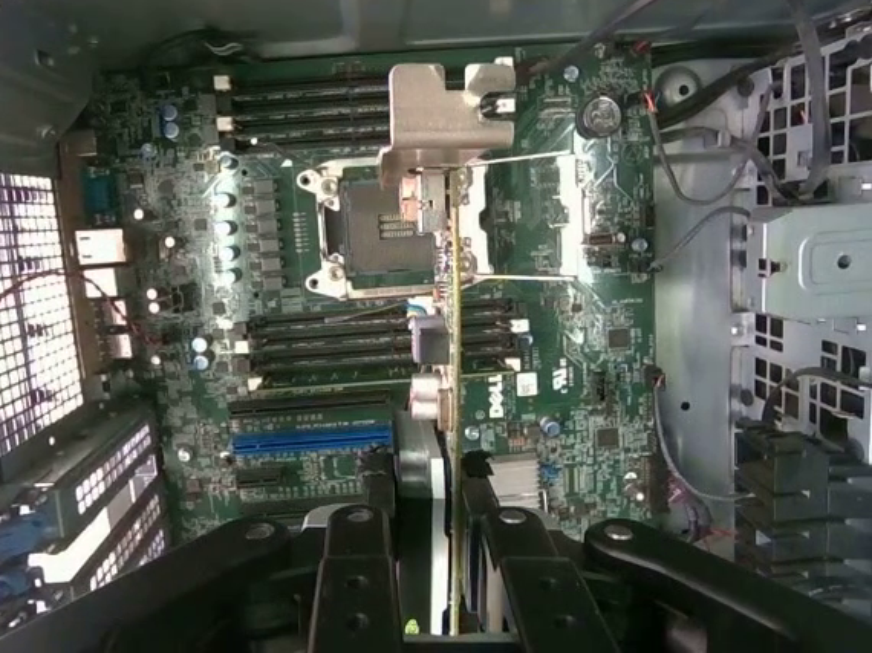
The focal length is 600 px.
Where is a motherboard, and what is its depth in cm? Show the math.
Pixel: (285, 292)
Endpoints: (123, 301), (653, 290)
Size in pixels = √((653 − 123)² + (301 − 290)²) = 530 px
Actual size ≈ 29.1 cm
Depth = focal length × actual size ÷ size in pixels = 600 × 29.1 ÷ 530 = 32.9 cm
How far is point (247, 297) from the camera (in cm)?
33.1
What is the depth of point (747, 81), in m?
0.339
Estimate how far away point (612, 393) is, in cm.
34.5
